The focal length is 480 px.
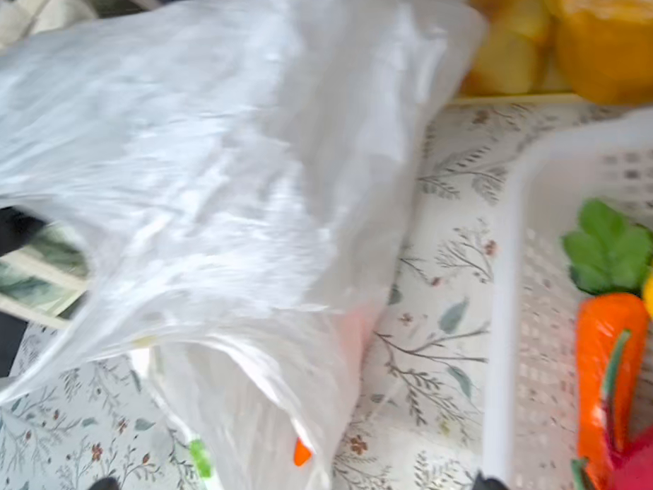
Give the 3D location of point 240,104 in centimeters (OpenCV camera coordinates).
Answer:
(-3.0, -4.5, 16.1)

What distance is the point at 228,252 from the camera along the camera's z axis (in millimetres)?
170

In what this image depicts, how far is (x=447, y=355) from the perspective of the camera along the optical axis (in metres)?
0.375

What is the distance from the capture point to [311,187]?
0.576 feet

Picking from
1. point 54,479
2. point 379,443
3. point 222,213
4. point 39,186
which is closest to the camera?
point 39,186

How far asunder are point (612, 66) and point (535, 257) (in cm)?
14.6

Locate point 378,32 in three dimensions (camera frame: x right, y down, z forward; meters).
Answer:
(0.021, -0.082, 0.196)

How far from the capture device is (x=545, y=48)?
378mm

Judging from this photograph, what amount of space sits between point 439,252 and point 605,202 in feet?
0.438

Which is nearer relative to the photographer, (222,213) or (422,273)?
(222,213)

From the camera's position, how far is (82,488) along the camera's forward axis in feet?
1.720

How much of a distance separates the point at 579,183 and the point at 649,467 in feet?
0.470

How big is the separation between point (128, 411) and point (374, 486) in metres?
0.301

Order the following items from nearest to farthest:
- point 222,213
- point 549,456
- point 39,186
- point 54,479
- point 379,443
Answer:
point 39,186 < point 222,213 < point 549,456 < point 379,443 < point 54,479

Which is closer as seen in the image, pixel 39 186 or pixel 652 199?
pixel 39 186

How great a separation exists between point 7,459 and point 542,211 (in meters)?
0.692

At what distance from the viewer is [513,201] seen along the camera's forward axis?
280 mm

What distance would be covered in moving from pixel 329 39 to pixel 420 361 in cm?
26.9

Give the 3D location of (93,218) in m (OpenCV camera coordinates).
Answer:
(-0.077, -0.008, 0.151)

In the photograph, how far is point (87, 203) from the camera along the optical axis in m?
0.149

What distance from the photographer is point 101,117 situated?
14.9 cm

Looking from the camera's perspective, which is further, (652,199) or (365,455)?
(365,455)

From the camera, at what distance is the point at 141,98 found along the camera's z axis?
15.4 centimetres
